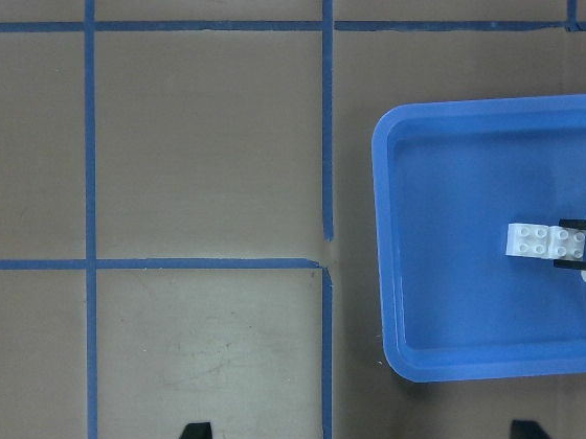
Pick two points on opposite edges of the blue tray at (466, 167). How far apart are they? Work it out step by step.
Real size: about 25.7 cm
Opposite edges: (513, 99), (529, 374)
Size in the image = sqrt((529 - 513)^2 + (374 - 99)^2) = 275 px
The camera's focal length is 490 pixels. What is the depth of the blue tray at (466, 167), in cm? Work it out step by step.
Depth = focal length * real size / size in the image = 490 * 25.7 / 275 = 45.8 cm
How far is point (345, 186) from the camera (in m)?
0.477
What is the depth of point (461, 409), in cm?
49.3
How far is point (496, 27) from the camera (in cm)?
46.3
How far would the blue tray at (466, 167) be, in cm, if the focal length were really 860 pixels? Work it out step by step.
Depth = focal length * real size / size in the image = 860 * 25.7 / 275 = 80.4 cm
